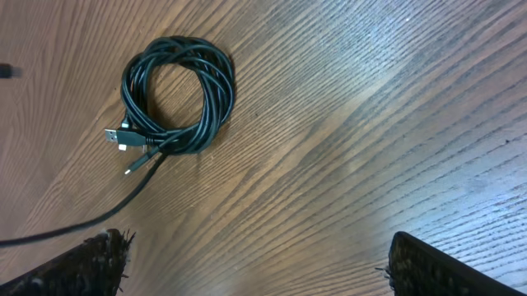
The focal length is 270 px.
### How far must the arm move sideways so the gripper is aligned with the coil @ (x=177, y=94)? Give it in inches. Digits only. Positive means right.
-3.3

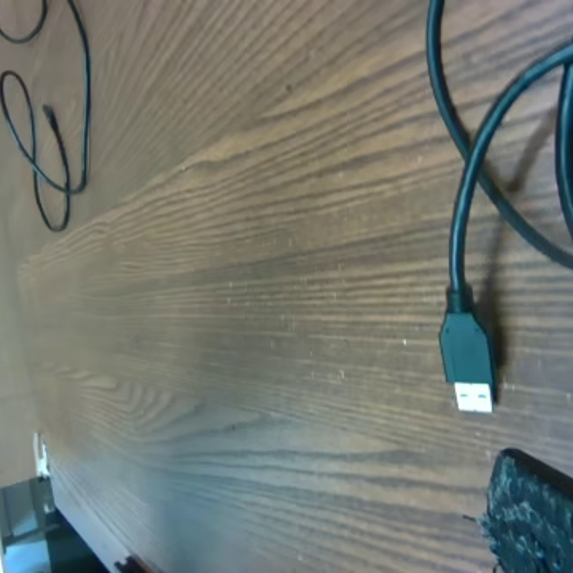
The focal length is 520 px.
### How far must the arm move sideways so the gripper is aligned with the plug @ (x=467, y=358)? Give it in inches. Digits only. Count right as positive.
+3.0

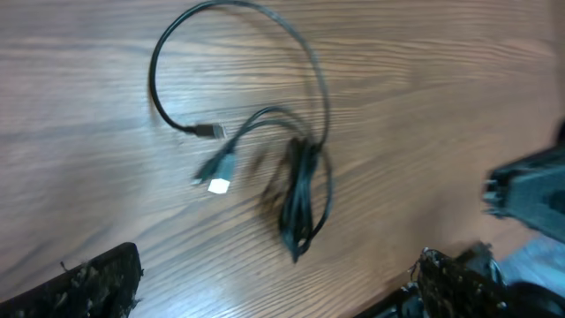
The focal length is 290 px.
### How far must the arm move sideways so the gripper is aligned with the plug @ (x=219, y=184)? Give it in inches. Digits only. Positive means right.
-2.5

